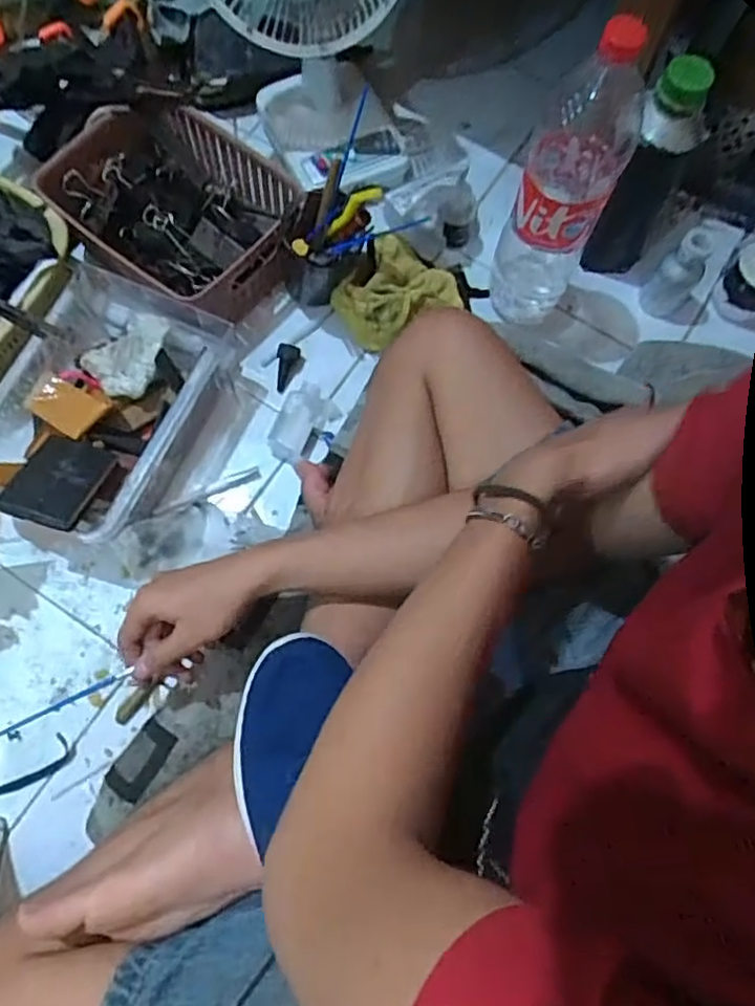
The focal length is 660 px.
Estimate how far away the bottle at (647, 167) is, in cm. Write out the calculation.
Endpoints: (699, 56), (611, 274)
Physical size: about 24.9 cm
Size in the image = sqrt((699 - 611)^2 + (274 - 56)^2) = 235 px
Depth = focal length * physical size / size in the image = 660 * 24.9 / 235 = 69.9 cm
